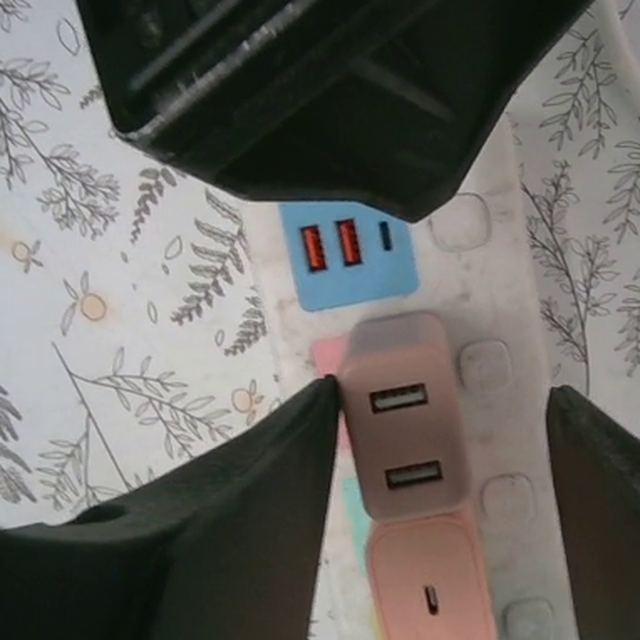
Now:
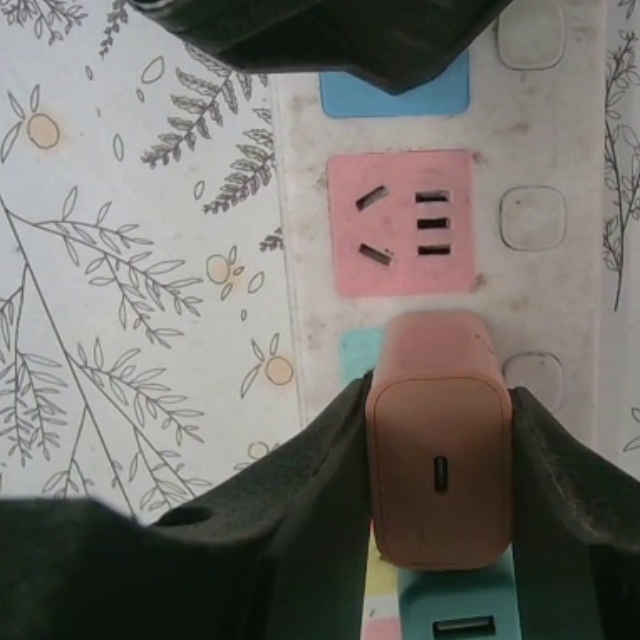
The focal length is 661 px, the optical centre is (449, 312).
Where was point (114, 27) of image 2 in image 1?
[140, 219]
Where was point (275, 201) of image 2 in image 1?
[282, 339]
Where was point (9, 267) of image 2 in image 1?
[75, 417]
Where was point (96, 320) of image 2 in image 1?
[148, 453]
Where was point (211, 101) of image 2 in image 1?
[222, 266]
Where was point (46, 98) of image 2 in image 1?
[93, 281]
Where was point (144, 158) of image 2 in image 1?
[173, 318]
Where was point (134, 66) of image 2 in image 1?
[158, 246]
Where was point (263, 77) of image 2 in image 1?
[261, 241]
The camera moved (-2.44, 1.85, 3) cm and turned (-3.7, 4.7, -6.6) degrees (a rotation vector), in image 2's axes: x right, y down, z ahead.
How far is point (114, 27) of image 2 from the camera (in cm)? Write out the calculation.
Match in image 1: (140, 219)
Lens distortion: small
Without the rotation = (140, 219) rotated by (3.7, -4.7, 6.6) degrees = (83, 130)
Shift in y = 130 - 27 = 103 px
Pixels from centre = 130 - 312 = -182 px
Depth = (focal length × move down - pixels from centre × move ahead) / shift = (661 × 1.85 - (-182) × 3) / 103 = (1222.85 - (-546)) / 103 = 1768.85 / 103 = 17.2 cm
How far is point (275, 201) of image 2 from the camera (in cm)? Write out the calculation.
Match in image 1: (282, 339)
Lens distortion: small
Without the rotation = (282, 339) rotated by (3.7, -4.7, 6.6) degrees = (223, 273)
Shift in y = 273 - 201 = 72 px
Pixels from centre = 273 - 312 = -39 px
Depth = (focal length × move down - pixels from centre × move ahead) / shift = (661 × 1.85 - (-39) × 3) / 72 = (1222.85 - (-117)) / 72 = 1339.85 / 72 = 18.6 cm
